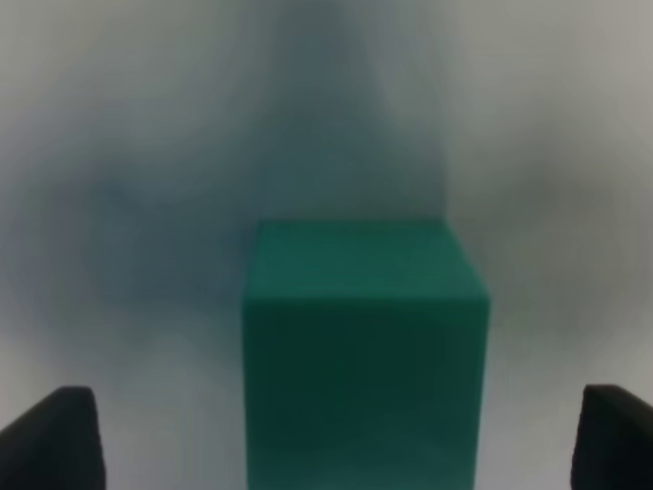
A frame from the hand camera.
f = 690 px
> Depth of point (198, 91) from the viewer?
Roughly 0.143 m
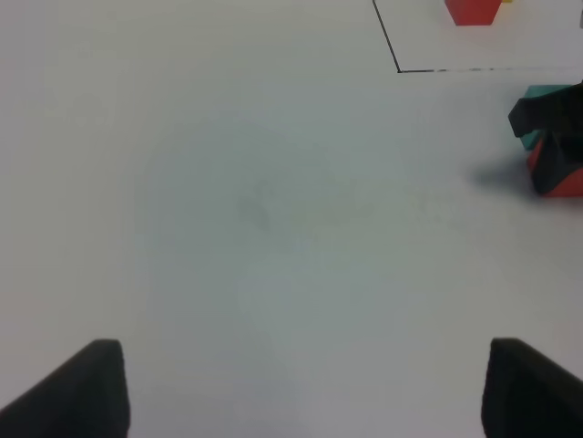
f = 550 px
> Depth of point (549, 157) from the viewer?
Roughly 0.404 m
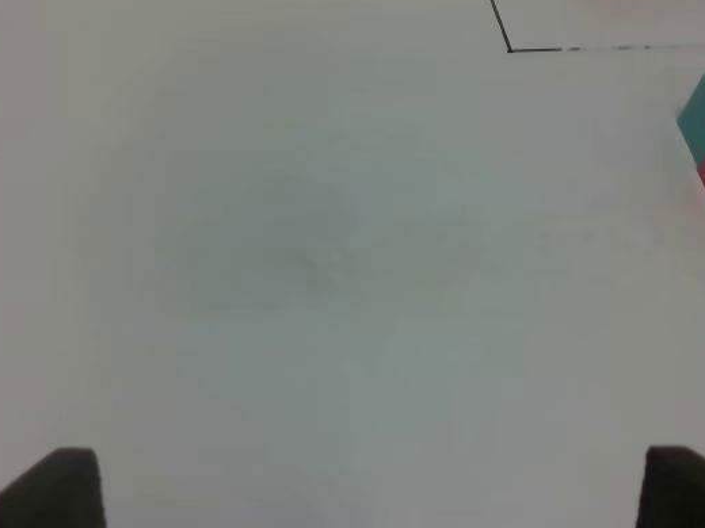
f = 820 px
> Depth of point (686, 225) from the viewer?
Roughly 0.442 m
